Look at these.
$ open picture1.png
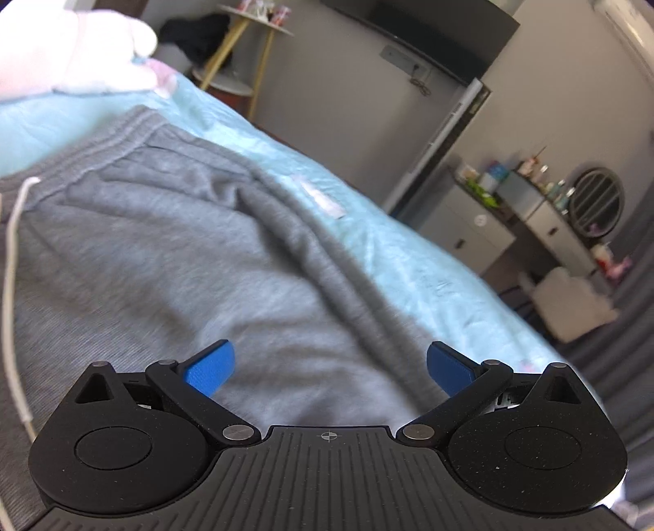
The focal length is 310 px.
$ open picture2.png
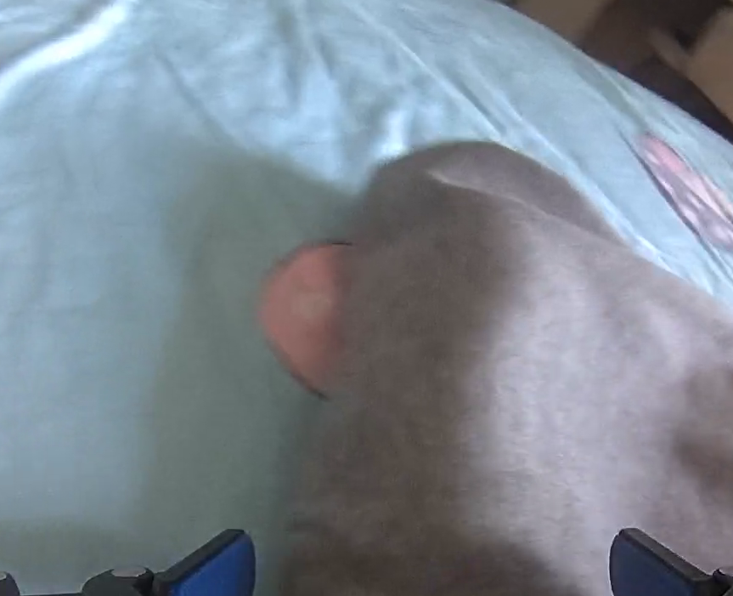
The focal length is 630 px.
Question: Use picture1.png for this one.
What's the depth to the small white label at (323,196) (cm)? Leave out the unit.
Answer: 38

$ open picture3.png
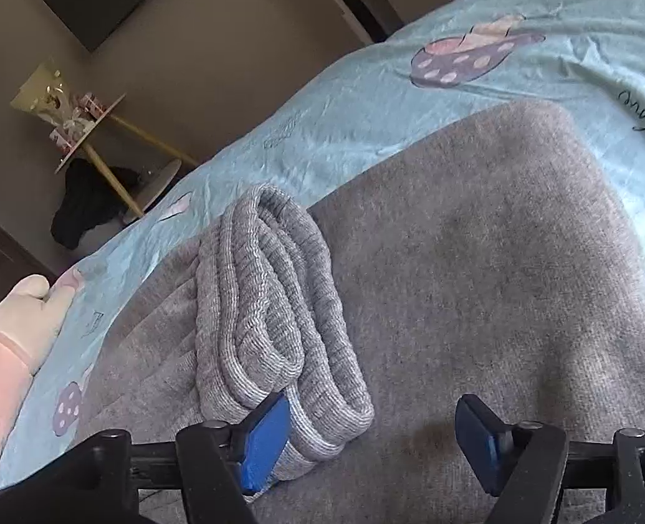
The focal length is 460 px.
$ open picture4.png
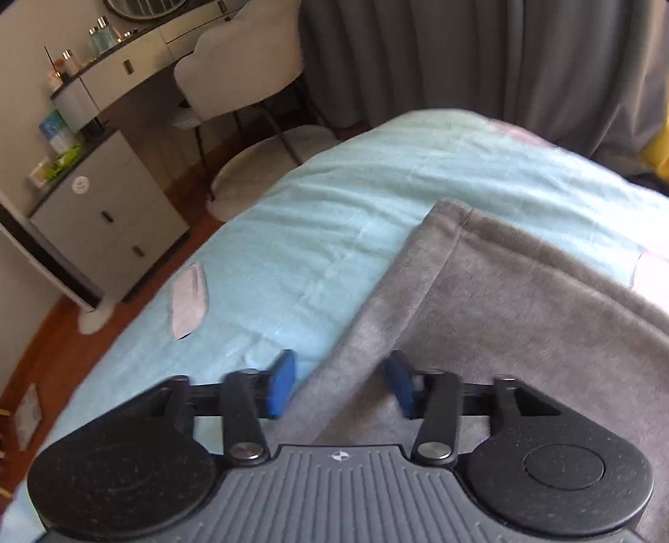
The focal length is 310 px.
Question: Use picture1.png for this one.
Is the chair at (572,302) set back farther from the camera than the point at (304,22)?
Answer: No

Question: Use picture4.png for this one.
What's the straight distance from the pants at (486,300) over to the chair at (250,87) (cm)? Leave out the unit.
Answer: 92

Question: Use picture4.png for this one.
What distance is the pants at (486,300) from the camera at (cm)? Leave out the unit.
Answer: 14

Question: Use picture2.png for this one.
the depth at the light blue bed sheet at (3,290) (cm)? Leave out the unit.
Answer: 19

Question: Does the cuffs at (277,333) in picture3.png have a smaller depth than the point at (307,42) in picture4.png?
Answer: Yes

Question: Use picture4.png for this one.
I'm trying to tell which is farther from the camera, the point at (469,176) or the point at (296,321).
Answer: point at (469,176)

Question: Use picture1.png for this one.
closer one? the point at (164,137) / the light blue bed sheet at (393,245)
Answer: point at (164,137)

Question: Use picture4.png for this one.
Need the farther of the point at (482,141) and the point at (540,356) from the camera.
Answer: point at (482,141)

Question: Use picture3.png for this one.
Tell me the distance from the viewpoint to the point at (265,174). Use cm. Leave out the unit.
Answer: 49

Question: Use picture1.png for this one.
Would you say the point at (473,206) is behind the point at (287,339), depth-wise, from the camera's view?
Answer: Yes

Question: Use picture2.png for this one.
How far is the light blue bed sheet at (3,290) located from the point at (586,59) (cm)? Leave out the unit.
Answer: 51

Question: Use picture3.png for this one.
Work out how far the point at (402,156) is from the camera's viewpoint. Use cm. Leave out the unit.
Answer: 26

